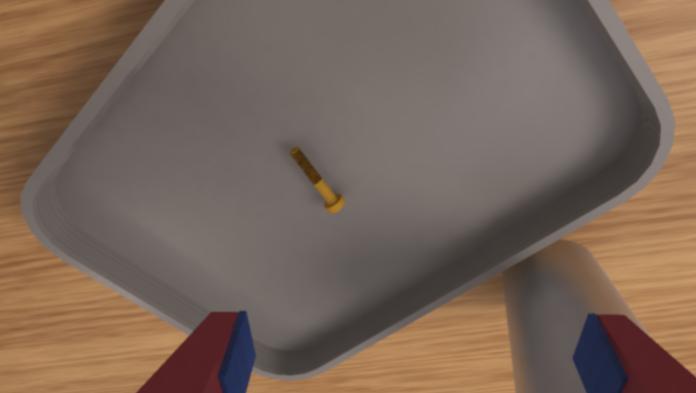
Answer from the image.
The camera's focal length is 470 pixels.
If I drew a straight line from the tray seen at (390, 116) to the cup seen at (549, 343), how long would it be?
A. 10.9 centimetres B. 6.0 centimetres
A
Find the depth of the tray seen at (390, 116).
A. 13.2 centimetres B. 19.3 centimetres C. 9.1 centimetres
B
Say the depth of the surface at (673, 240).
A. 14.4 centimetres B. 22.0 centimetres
B
